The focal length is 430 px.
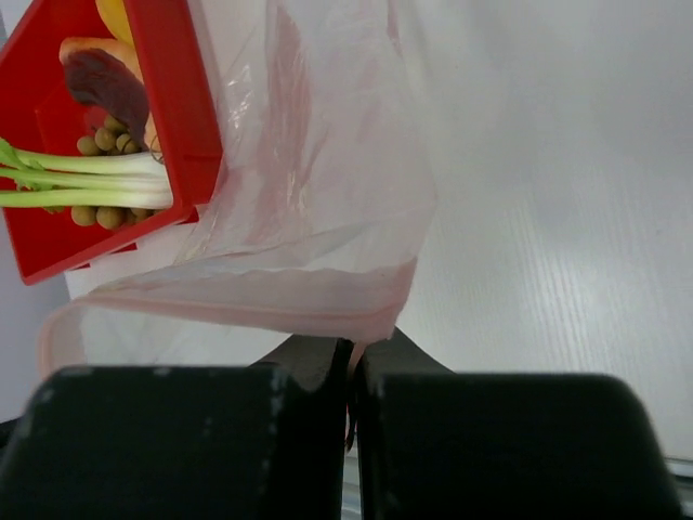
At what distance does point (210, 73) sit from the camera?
447 mm

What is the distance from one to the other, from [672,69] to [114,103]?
0.504 meters

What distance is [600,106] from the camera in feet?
0.907

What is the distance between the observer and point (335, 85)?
1.322 ft

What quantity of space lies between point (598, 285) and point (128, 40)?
19.58 inches

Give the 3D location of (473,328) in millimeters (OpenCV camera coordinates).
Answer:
(107, 67, 340)

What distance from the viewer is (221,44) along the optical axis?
0.443 m

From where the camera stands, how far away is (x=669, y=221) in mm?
261

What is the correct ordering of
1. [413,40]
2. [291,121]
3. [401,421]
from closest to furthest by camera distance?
[401,421], [413,40], [291,121]

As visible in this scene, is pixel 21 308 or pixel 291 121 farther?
pixel 21 308

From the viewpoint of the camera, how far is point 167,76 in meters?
0.397

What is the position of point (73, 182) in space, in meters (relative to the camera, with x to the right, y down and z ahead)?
(-0.299, -0.070, 0.454)

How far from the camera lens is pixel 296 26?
0.403 meters

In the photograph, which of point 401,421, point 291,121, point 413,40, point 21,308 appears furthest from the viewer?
point 21,308

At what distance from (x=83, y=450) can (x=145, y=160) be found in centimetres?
44.5

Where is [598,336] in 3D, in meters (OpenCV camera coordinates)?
(0.182, 0.065, 0.289)

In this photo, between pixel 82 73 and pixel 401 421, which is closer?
pixel 401 421

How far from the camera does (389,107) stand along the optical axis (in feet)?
1.228

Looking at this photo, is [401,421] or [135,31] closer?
[401,421]

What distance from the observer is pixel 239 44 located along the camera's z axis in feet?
1.420

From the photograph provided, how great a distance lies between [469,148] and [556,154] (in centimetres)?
6.4

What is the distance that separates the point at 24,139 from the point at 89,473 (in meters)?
0.800

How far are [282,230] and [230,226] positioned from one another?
2.64 inches
